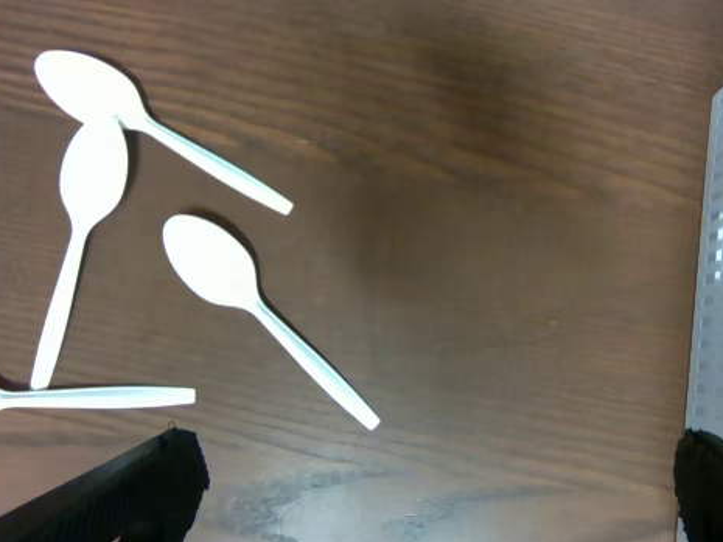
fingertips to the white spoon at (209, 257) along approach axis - 203 millimetres
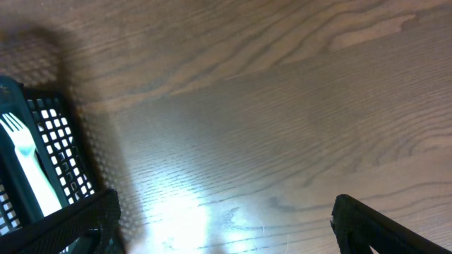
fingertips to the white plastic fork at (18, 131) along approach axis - 178 millimetres
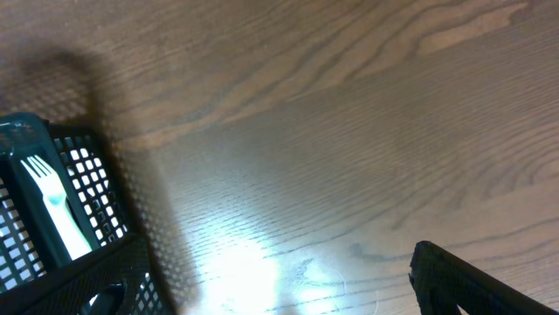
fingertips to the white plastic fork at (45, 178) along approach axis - 183 millimetres
